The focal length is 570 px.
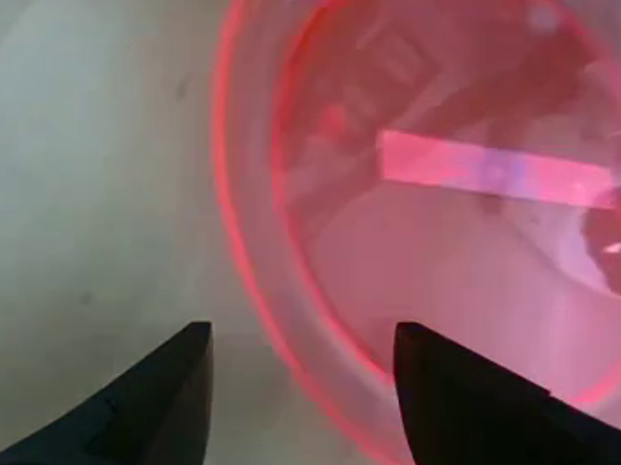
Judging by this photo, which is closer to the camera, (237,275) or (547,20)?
(237,275)

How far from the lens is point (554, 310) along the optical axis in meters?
0.146

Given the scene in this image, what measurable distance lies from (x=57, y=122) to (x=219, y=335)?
1.95 inches

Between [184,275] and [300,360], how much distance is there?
0.029 metres

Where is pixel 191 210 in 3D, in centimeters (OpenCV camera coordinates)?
(-2.3, -0.4, 10.8)

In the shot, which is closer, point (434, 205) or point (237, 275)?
point (237, 275)

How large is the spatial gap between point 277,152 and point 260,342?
1.54 inches

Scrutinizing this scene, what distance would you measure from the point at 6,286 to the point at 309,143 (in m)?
0.066

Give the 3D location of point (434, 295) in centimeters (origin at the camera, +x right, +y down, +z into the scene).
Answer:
(2.7, 1.4, 13.1)

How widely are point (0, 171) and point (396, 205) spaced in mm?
81

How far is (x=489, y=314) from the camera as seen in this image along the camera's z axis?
13.7 cm

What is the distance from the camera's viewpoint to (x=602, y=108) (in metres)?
0.166

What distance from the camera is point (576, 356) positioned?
146 mm

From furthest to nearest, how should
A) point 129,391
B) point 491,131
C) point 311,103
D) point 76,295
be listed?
point 491,131, point 311,103, point 76,295, point 129,391

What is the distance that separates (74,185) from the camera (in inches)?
3.92

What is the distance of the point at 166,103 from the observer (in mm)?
110

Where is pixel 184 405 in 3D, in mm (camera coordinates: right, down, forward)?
(-17, 24, 75)

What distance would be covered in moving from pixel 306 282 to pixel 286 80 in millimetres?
43

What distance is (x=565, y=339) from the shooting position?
0.478 feet

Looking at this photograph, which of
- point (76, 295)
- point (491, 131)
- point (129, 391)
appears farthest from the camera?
point (491, 131)

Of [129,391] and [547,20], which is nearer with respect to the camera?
[129,391]

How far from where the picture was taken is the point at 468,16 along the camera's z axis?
0.149m

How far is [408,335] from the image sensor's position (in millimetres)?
101
